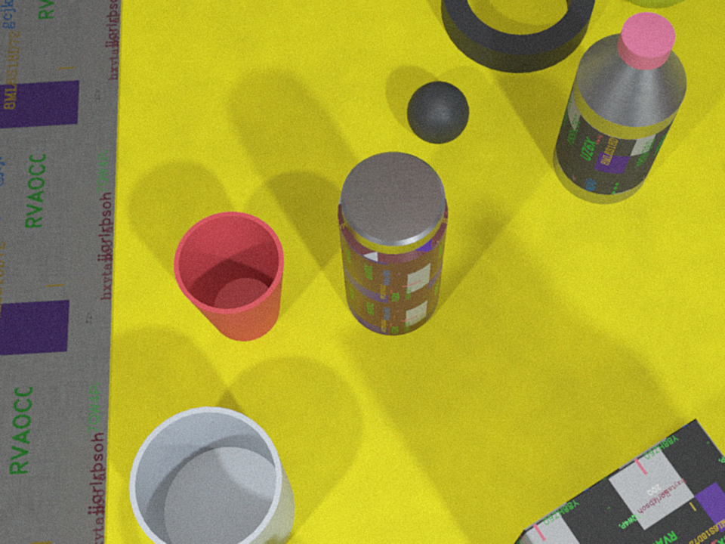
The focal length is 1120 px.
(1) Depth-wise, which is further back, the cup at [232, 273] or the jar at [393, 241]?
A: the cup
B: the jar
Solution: A
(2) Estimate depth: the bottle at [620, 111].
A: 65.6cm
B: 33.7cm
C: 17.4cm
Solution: A
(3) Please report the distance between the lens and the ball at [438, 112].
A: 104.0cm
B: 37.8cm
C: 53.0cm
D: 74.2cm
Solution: D
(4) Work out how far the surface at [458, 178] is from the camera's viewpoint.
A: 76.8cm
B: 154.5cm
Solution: A
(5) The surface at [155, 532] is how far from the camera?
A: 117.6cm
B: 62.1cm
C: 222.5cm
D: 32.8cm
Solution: B
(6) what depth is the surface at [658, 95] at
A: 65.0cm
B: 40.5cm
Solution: A
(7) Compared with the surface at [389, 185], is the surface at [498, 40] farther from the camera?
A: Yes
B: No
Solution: A
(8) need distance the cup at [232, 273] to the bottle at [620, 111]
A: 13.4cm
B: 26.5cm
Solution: B
